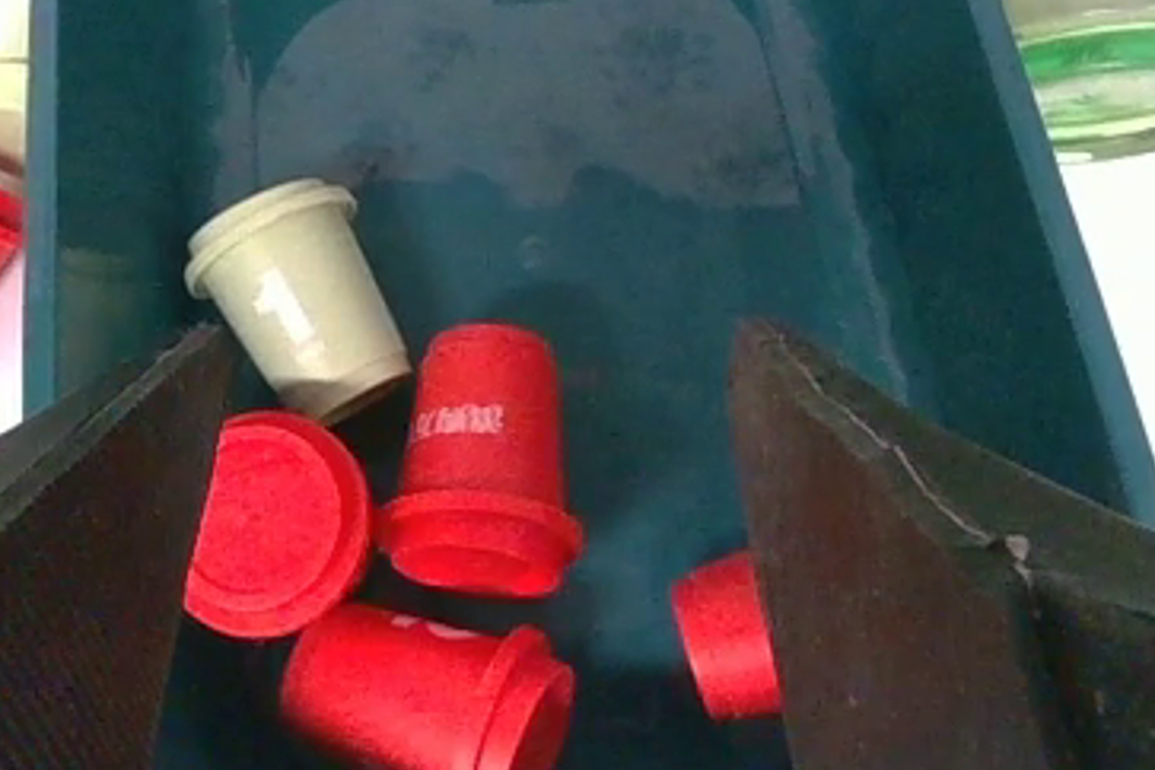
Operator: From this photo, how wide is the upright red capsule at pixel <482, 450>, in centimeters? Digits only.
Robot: 2.8
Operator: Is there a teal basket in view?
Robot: Yes.
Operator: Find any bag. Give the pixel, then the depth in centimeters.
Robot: Not in frame.
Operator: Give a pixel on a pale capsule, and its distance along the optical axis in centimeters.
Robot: <294, 300>, 23.4 centimeters
